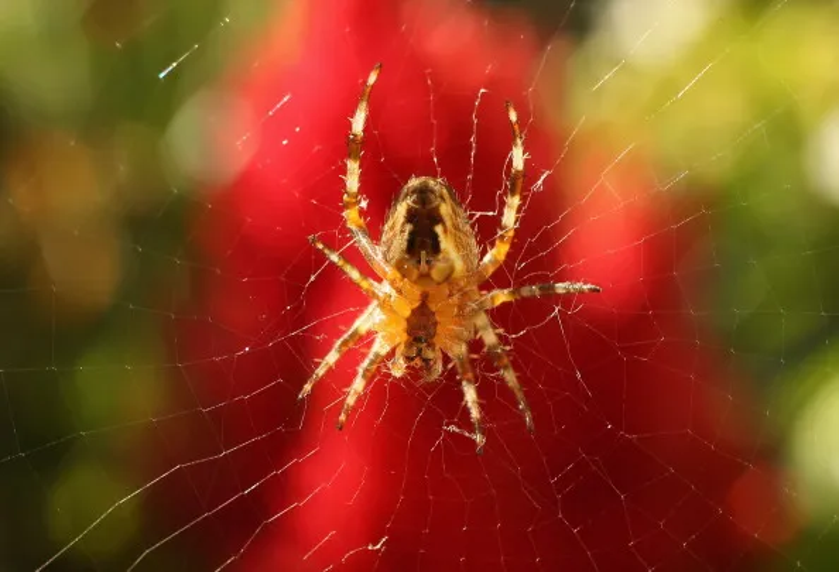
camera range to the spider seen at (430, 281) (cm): 8.3
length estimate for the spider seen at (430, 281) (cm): 2.6
